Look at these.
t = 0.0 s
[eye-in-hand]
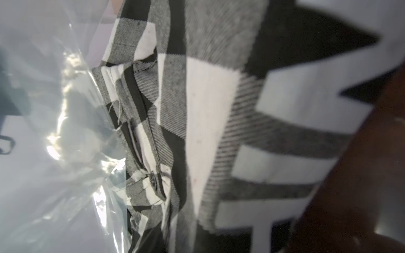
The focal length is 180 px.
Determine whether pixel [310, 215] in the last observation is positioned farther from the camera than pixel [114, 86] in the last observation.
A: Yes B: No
B: No
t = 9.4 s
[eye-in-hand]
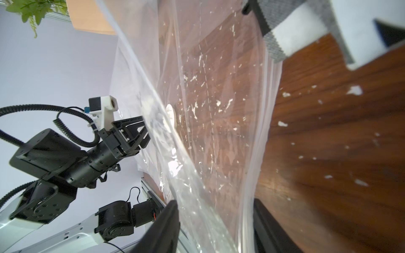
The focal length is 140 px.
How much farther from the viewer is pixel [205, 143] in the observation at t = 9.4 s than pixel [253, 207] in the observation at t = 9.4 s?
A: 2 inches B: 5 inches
B: 5 inches
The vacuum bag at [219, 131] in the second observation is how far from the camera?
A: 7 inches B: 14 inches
A: 7 inches
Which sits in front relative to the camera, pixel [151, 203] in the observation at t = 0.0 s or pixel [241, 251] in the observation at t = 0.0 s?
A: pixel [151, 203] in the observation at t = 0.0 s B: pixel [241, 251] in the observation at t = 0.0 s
B: pixel [241, 251] in the observation at t = 0.0 s
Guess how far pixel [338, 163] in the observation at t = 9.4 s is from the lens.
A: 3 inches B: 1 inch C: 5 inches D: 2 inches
A: 3 inches
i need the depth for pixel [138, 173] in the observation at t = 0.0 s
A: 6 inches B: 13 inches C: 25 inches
A: 6 inches
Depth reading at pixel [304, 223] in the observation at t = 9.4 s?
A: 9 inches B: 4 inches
B: 4 inches
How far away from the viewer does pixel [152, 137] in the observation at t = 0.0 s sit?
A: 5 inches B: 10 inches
A: 5 inches
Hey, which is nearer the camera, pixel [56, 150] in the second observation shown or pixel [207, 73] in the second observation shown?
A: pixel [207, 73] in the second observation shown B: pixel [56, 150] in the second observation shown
A: pixel [207, 73] in the second observation shown
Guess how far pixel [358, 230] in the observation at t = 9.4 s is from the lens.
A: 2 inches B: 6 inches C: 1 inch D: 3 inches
D: 3 inches
